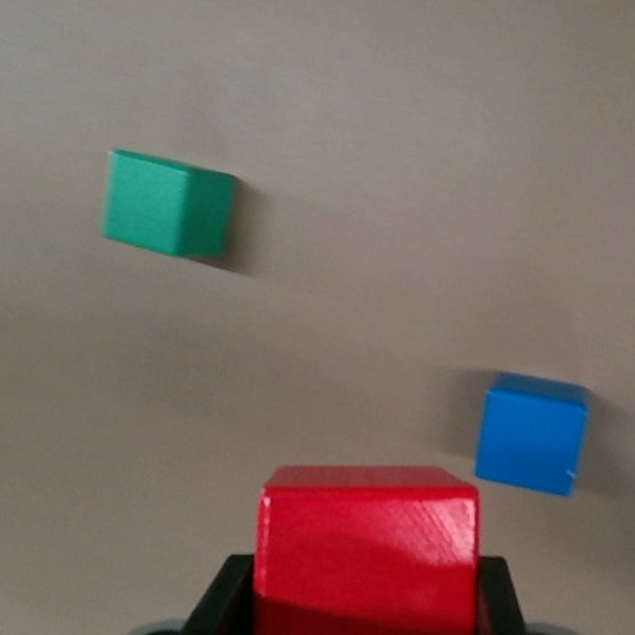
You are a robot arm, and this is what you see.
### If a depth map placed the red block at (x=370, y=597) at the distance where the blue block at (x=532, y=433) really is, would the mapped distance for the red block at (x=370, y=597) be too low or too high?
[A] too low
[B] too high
B

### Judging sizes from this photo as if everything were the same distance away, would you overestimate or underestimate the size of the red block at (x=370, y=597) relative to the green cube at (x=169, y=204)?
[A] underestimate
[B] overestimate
B

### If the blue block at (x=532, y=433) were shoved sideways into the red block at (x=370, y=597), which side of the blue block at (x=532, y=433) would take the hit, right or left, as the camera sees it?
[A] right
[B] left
B

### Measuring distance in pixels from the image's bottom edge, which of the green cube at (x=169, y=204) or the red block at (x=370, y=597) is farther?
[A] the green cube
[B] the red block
A

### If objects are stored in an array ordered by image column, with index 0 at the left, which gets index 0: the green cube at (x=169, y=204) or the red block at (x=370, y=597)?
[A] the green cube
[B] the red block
A

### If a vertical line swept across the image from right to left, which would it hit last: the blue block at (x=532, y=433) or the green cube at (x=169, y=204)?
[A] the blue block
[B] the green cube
B

